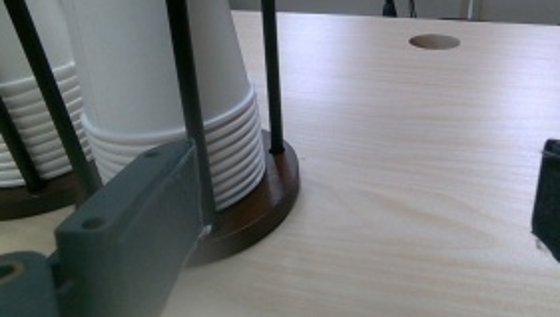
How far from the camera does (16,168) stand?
0.23 metres

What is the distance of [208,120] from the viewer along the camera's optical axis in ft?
0.58

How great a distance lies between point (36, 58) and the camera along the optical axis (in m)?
0.18

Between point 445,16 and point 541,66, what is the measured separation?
121.1 cm

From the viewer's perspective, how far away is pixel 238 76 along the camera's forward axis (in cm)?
18.5

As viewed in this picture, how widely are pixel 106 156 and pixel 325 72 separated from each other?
8.53 inches

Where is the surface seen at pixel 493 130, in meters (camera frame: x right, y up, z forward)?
(0.132, 0.017, 0.254)

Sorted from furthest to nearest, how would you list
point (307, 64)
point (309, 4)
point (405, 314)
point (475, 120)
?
point (309, 4), point (307, 64), point (475, 120), point (405, 314)

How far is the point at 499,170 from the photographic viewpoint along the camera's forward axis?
0.722 feet

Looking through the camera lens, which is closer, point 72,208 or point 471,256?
point 471,256

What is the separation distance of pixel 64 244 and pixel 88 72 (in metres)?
0.12

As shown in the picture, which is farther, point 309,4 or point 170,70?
point 309,4

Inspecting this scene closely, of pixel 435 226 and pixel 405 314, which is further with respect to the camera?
pixel 435 226

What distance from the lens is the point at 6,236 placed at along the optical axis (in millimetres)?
219

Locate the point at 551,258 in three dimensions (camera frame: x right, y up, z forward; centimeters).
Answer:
(11.1, -4.1, 16.7)

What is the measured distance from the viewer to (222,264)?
0.19 meters

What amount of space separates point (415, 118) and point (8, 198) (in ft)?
0.76

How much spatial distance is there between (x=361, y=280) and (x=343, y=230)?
0.03 metres

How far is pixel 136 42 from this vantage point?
0.516 ft

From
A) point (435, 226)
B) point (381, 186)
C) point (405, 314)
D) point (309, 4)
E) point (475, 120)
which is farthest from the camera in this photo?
point (309, 4)

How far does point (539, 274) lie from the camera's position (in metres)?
0.16

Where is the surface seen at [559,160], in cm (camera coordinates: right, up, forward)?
(5.7, -0.1, 8.2)

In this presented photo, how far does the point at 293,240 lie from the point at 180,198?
0.359 ft
